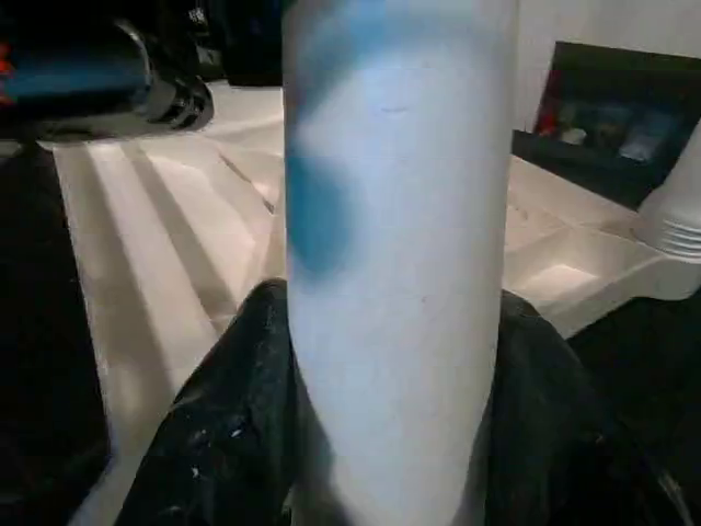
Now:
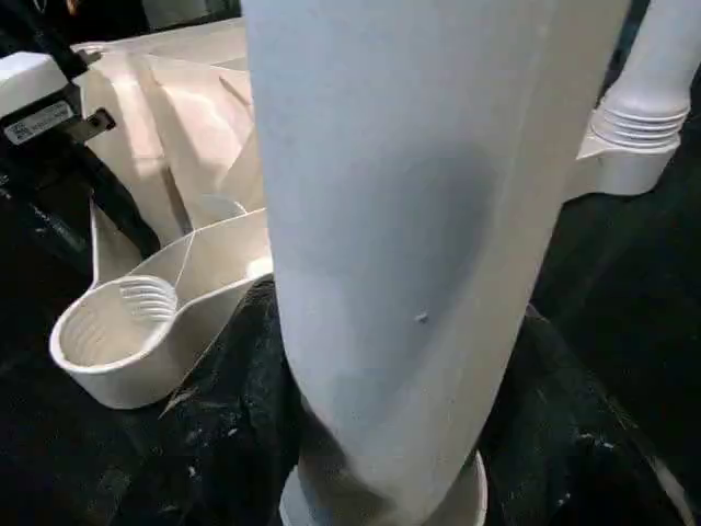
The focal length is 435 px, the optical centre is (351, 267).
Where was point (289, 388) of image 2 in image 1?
on the gripper
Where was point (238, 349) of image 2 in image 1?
on the gripper
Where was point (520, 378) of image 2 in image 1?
on the gripper
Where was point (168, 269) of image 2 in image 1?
hidden
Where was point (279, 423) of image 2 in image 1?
on the gripper
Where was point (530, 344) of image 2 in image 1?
on the gripper
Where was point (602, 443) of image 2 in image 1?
on the gripper
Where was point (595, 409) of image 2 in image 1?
on the gripper
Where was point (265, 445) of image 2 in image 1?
on the gripper
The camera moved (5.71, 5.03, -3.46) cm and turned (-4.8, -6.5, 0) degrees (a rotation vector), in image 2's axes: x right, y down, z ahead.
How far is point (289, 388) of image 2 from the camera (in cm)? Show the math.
Same point in image 1: it moves with the camera, so can't triangulate
Depth by eye ≈ 7.2 cm
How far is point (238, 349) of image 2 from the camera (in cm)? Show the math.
Same point in image 1: it moves with the camera, so can't triangulate
Depth by eye ≈ 7.0 cm
